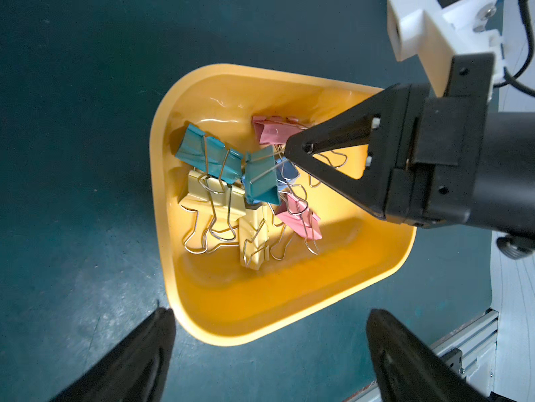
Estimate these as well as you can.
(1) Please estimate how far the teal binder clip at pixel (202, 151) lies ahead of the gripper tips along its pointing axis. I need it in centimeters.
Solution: 10.8 centimeters
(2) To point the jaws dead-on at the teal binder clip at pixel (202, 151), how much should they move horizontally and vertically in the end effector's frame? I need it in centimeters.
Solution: left: 5.4 centimeters; up: 3.8 centimeters
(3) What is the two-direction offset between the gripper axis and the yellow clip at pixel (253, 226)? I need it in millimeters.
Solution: left: 16 millimeters; down: 22 millimeters
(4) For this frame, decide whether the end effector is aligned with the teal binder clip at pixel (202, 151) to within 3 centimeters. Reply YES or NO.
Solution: NO
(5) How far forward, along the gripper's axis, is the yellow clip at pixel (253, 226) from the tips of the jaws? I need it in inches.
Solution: 3.9 inches
